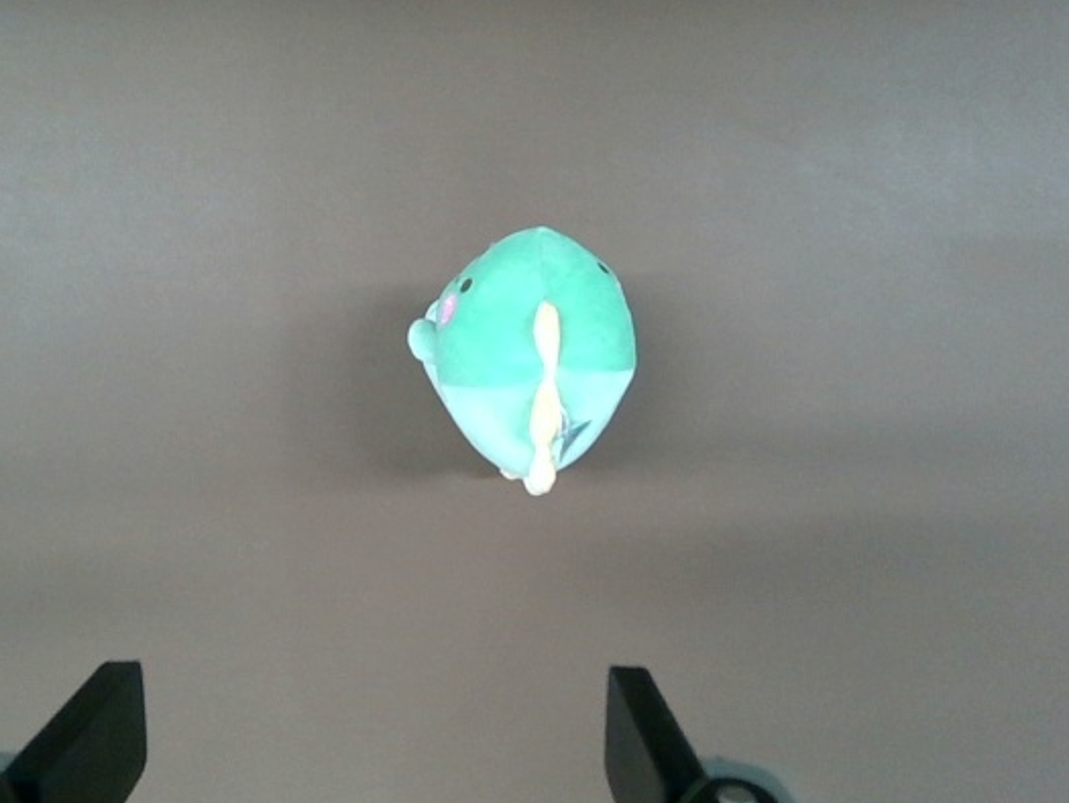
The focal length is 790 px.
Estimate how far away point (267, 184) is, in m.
0.539
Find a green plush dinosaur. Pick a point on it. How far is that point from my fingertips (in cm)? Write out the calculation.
Where the fingertips would meet: pixel (382, 685), depth ≈ 16.4 cm
Green plush dinosaur: pixel (526, 349), depth ≈ 36.9 cm
Ahead = object depth - fingertip depth = 36.9 - 16.4 = 20.5 cm
Right of the fingertips ≈ 5.4 cm
Down from the fingertips ≈ -8.3 cm
Distance = √(ahead² + right² + down²) = √(20.5² + 5.4² + (-8.3)²) = 22.8 cm
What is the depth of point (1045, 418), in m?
0.547
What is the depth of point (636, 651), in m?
0.575
